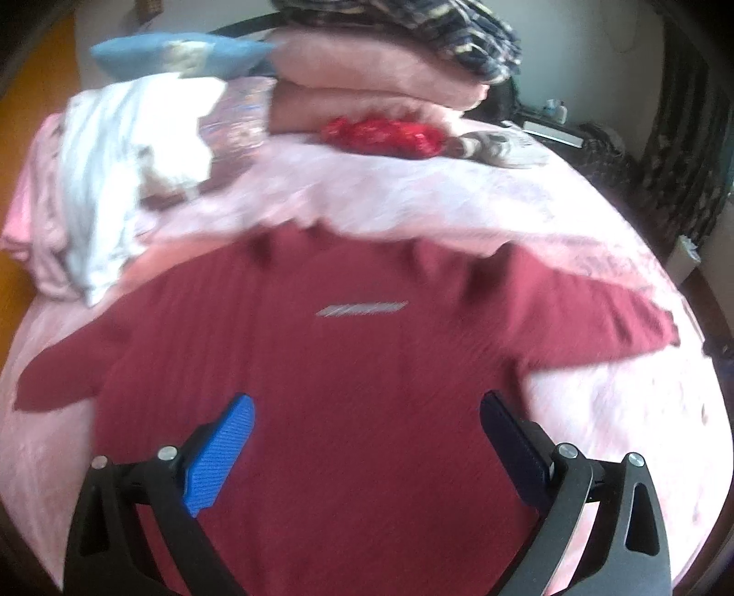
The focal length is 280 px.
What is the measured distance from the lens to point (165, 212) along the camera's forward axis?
479 millimetres

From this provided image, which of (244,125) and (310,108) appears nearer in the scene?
(244,125)

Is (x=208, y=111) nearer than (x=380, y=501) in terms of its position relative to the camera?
No

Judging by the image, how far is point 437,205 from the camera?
431 millimetres

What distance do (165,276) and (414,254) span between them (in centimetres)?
34.5

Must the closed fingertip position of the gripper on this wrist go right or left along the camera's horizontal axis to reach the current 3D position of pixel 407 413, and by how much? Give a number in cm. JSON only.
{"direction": "right", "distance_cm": 3.6}

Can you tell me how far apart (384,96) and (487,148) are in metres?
0.30

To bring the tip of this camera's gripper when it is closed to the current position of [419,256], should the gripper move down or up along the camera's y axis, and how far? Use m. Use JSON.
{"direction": "up", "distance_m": 0.099}

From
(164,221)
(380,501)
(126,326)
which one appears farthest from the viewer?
(164,221)

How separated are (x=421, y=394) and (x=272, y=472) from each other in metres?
0.15

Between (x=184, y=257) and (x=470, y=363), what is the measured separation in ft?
1.40

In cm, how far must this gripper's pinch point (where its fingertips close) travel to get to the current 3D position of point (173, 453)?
8.9

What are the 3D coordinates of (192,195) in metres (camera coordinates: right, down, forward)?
(-0.298, -0.200, 0.390)

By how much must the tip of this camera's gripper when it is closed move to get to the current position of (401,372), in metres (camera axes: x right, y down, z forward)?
(0.032, 0.020, 0.118)

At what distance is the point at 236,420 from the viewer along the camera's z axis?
3.71 inches

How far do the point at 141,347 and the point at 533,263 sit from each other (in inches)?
20.01

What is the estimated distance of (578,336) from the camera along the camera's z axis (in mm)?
267

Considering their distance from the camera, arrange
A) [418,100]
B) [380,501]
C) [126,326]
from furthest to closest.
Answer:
[418,100] > [126,326] > [380,501]

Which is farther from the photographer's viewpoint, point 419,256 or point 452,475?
point 419,256

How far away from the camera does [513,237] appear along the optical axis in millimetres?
379

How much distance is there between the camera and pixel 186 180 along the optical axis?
36.9cm

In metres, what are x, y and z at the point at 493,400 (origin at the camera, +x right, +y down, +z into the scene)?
(0.050, 0.035, 0.099)

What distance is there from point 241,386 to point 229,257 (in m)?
0.19

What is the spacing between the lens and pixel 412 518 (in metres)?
0.17

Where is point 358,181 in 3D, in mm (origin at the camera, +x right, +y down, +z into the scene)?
(-14, -243, 488)

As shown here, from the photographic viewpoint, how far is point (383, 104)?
588 mm

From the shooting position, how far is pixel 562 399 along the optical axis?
0.23m
